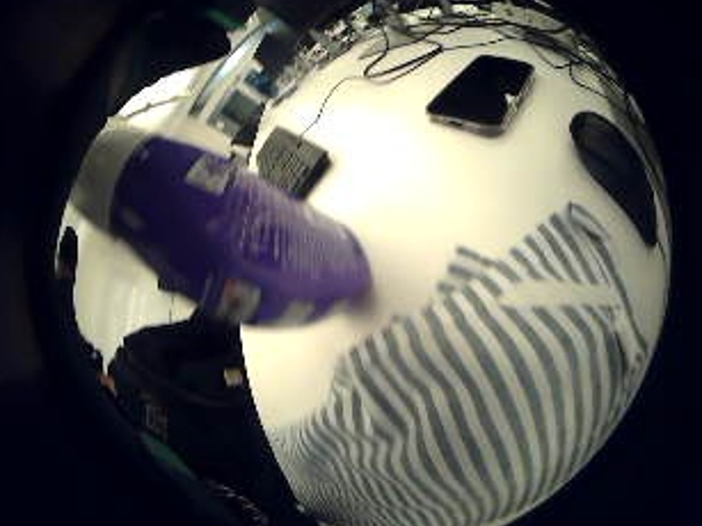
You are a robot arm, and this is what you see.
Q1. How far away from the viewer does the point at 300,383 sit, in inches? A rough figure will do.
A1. About 5 inches.

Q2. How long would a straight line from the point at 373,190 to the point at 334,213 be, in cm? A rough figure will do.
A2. approx 4 centimeters

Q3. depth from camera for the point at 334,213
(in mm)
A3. Close to 144 millimeters.

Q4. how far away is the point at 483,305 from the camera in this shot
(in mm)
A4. Roughly 63 millimeters from the viewpoint.

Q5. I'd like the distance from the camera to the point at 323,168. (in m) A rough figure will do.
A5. About 0.17 meters.

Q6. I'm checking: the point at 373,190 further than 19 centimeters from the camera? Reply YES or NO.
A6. NO.

